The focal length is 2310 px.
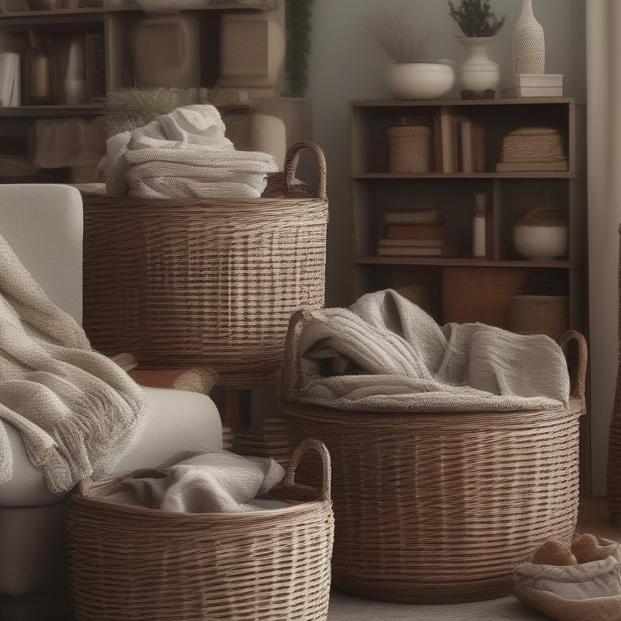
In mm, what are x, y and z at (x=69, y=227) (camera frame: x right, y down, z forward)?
(-526, -181, 5048)

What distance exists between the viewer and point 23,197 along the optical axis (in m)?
5.04

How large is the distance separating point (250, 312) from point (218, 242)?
0.68 ft

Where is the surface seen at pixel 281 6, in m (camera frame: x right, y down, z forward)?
(-0.10, -1.07, 8.11)

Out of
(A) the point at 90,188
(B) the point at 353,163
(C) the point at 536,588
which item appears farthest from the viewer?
(B) the point at 353,163

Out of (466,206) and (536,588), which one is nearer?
(536,588)

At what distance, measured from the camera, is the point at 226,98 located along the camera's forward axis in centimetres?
806

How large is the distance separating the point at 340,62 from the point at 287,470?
12.6 ft

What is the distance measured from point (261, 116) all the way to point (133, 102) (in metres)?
1.38

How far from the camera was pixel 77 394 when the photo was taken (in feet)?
14.6

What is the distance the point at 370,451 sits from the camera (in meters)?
4.77

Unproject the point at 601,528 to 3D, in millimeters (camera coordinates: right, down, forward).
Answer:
(799, 598, 6338)

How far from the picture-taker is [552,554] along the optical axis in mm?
4620

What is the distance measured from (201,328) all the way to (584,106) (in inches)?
93.7

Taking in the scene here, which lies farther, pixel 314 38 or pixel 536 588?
pixel 314 38

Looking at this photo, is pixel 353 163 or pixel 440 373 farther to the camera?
pixel 353 163

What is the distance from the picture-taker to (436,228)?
297 inches

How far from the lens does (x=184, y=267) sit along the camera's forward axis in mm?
5379

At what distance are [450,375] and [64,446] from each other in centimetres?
127

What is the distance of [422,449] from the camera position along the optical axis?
15.4ft

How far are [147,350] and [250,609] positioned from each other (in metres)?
1.70

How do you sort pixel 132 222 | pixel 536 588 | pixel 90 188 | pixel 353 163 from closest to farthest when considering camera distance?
pixel 536 588 → pixel 132 222 → pixel 90 188 → pixel 353 163

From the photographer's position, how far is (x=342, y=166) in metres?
8.15
